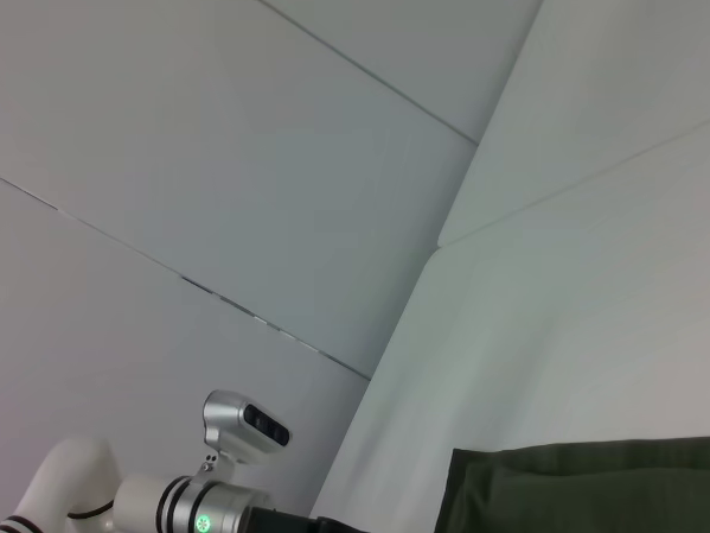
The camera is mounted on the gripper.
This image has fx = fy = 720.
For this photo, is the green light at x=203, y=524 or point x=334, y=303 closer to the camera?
The green light at x=203, y=524
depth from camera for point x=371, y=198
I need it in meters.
1.09 meters
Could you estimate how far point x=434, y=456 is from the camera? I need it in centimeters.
69 centimeters
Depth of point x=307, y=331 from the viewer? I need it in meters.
1.04 meters
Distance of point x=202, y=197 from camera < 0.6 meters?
No
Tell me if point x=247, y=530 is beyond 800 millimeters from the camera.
No
